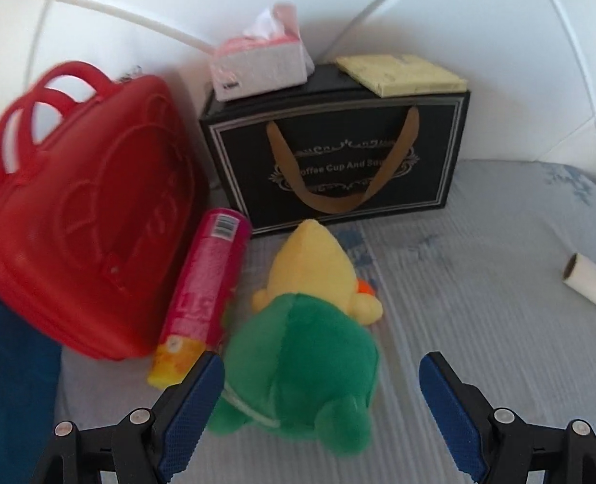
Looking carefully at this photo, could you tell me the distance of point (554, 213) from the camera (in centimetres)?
33.7

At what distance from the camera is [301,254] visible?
0.791 feet

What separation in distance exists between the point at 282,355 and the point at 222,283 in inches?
5.06

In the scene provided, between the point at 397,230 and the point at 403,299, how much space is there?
3.81 inches

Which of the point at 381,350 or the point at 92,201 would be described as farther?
the point at 381,350

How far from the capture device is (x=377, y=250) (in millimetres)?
340

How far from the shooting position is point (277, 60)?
0.758 feet

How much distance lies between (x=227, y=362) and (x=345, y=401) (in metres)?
0.09

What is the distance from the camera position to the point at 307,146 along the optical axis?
28.0cm

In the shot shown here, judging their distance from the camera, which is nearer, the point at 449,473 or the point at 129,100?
the point at 449,473

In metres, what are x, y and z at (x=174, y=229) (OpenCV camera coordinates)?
(-0.143, -0.016, 0.323)

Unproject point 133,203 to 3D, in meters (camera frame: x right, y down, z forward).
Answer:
(-0.159, -0.041, 0.254)

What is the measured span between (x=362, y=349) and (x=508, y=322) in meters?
0.19

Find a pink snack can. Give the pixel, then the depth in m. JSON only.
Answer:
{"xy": [203, 292], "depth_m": 0.272}

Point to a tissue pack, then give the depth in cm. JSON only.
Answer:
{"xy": [260, 62], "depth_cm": 23.0}

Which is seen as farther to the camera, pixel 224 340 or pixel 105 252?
pixel 224 340

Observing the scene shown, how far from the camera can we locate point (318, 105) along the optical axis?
0.813 feet

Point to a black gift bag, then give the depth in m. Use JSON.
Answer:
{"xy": [337, 157], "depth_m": 0.291}

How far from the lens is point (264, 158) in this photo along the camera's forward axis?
0.29 m

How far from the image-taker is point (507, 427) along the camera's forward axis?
0.176ft
